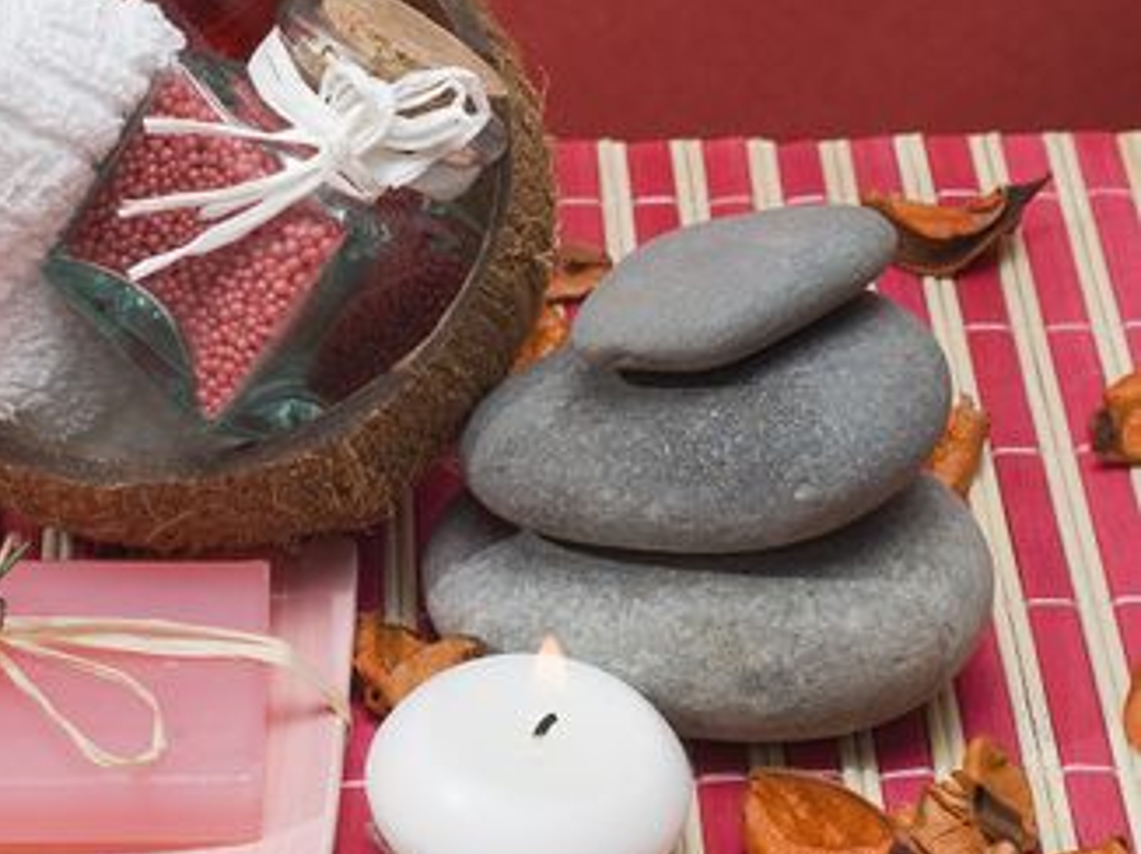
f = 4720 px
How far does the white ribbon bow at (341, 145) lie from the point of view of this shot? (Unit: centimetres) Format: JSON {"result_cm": 70.8}
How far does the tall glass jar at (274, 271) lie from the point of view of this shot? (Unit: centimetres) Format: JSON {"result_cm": 70.9}
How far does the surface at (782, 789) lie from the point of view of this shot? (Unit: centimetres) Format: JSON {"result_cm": 72.1}
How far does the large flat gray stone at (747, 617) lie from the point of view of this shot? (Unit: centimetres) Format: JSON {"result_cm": 71.4}
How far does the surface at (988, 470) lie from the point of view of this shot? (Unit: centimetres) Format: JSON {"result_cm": 78.1}
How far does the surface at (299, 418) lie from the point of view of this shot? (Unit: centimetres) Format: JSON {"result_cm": 72.2}
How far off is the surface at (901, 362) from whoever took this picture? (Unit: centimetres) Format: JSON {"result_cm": 71.2}
